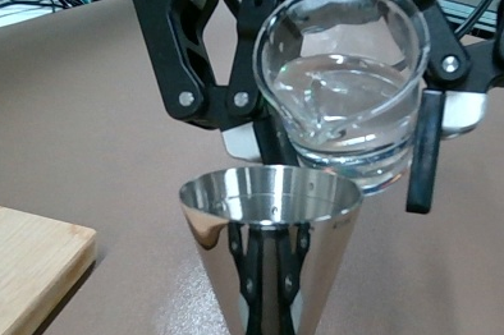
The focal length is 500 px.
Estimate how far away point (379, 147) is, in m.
0.17
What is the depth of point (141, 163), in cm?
37.0
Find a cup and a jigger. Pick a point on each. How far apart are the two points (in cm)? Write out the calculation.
Cup: at (342, 49), depth ~ 16.4 cm
Jigger: at (270, 226), depth ~ 11.1 cm
Difference in the image plane ~ 5.8 cm
Depth difference = 16.4 - 11.1 = 5.3 cm
Straight-line distance = sqrt(difference in the image plane**2 + depth difference**2) = sqrt(5.8**2 + 5.3**2) = 7.9 cm
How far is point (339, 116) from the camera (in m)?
0.16
